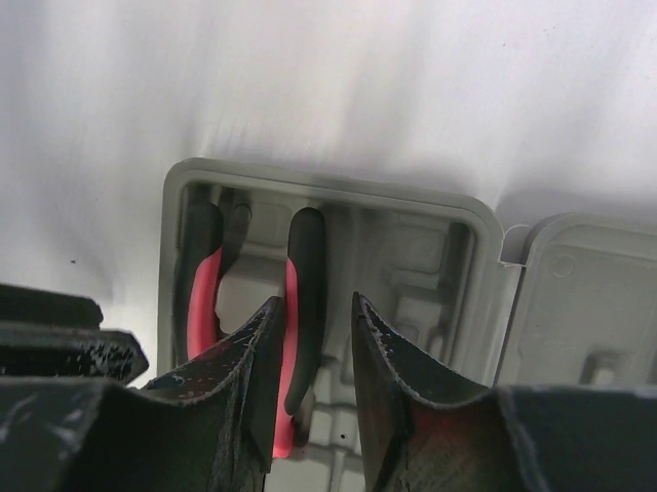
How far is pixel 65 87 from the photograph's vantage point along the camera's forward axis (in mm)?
175

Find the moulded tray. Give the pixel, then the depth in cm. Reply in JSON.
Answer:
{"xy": [411, 256], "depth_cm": 15.5}

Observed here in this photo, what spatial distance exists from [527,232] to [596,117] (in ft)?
0.14

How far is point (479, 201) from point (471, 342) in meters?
0.06

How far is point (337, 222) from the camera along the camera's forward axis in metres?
0.16

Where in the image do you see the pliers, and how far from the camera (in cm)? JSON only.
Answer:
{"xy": [306, 267], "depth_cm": 14.4}

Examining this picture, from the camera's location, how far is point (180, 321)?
15.3 centimetres

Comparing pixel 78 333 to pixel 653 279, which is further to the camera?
pixel 653 279

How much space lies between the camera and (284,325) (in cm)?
14.7

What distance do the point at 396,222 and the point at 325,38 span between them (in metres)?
0.07

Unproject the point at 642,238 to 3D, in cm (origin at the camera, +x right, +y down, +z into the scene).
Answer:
(10.8, -0.4, 13.7)

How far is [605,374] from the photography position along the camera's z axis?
0.485 feet

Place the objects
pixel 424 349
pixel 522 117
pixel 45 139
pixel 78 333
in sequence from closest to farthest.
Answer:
pixel 78 333
pixel 522 117
pixel 424 349
pixel 45 139

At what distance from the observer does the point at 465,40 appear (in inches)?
5.41

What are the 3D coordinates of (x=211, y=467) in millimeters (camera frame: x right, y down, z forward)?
(-17, 32, 57)

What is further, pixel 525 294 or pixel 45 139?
pixel 45 139

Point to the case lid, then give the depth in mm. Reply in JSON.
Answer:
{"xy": [585, 297], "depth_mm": 145}

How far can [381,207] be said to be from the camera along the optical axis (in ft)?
0.50

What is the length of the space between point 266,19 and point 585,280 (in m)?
0.15

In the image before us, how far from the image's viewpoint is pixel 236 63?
6.16 inches
